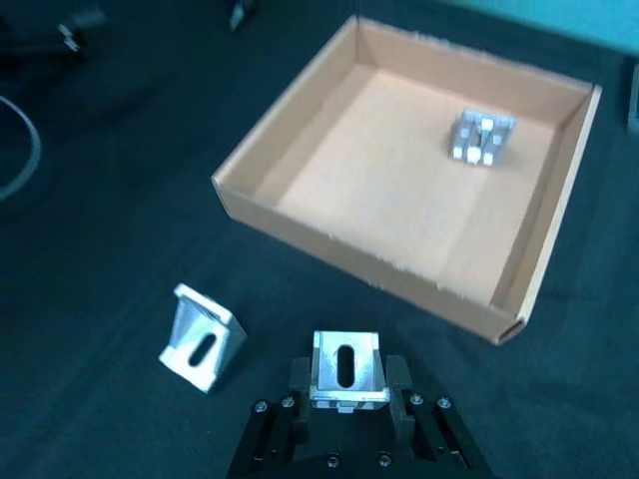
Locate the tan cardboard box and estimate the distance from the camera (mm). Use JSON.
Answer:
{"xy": [328, 239], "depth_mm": 235}

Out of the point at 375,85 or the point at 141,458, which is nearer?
the point at 141,458

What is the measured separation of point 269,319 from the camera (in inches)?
9.66

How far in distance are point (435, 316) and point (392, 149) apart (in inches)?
5.42

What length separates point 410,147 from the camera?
0.311 meters

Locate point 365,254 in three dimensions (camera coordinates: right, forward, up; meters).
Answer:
(0.027, 0.226, -0.008)

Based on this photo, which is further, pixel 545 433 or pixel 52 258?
pixel 52 258

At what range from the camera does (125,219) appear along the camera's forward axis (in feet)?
0.939

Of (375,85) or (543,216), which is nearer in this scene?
(543,216)

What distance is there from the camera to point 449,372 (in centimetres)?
22.6

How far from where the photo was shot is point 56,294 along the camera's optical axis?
25.8 centimetres

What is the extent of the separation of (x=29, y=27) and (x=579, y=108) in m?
0.529

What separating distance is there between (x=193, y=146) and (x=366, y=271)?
181 mm

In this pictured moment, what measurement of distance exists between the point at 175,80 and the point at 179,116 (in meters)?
0.050

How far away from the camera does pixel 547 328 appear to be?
0.237 meters

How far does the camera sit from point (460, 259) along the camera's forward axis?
10.24 inches

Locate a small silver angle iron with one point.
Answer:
(343, 369)

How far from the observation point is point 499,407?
0.709 feet

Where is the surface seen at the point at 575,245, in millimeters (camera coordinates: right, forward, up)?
(175, 266, -4)
